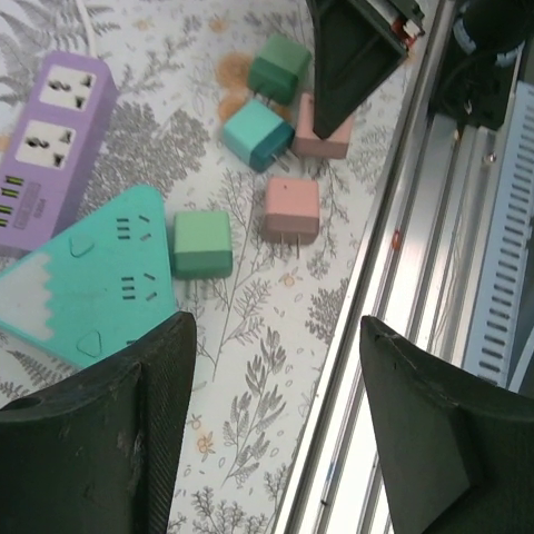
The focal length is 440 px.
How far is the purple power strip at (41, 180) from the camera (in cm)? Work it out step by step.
Real size ≈ 16.0 cm
Opposite edges: (13, 255), (90, 58)
Size in the image = √((90 - 13)² + (255 - 58)²) = 212 px
Depth = focal length · real size / size in the image = 440 · 16.0 / 212 = 33.2 cm
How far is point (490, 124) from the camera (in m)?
0.396
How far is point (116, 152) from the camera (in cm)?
34.7
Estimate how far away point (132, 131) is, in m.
0.354
